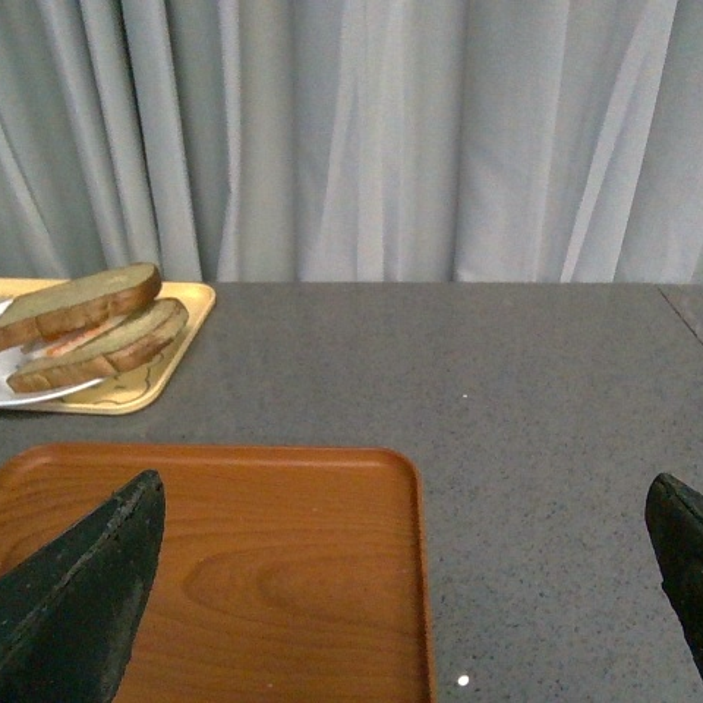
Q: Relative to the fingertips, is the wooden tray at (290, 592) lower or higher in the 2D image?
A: lower
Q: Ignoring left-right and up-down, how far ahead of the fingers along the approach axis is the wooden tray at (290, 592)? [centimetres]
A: ~15.6 centimetres
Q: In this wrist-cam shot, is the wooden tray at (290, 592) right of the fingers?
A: no
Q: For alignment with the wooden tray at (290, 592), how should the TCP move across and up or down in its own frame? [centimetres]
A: 4.9 centimetres to the left, 22.7 centimetres down
